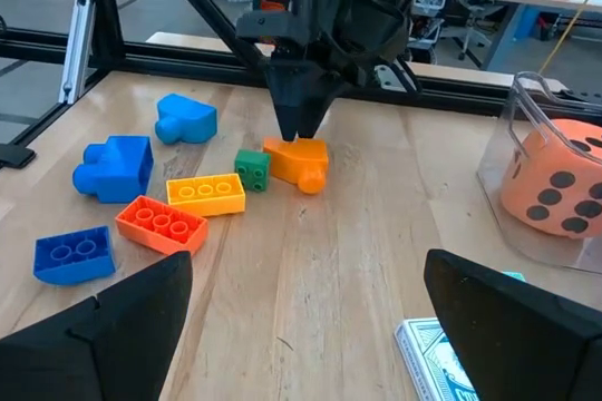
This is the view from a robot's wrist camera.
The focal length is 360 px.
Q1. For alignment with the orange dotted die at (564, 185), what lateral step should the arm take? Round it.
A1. Approximately 23 centimetres right.

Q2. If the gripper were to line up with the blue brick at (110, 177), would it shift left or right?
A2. Left, judging by the image.

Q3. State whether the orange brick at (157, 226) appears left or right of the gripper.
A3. That's left.

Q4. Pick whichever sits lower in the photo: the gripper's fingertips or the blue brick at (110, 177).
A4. In the photo, the gripper's fingertips appear lower than the blue brick at (110, 177).

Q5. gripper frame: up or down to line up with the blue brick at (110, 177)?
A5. To aim directly at the blue brick at (110, 177), the end effector must shift, in its own frame, down.

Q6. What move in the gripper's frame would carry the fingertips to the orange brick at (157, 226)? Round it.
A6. Move the gripper 10 centimetres left, 6 centimetres down and 15 centimetres forward.

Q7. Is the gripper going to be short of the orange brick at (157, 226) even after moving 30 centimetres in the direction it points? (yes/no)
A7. no

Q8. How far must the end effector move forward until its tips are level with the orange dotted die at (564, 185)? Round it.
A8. Estimated 19 centimetres.

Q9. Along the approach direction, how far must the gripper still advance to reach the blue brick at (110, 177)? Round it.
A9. I'd say 19 centimetres.

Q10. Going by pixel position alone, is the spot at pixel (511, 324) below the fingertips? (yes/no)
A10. Yes.

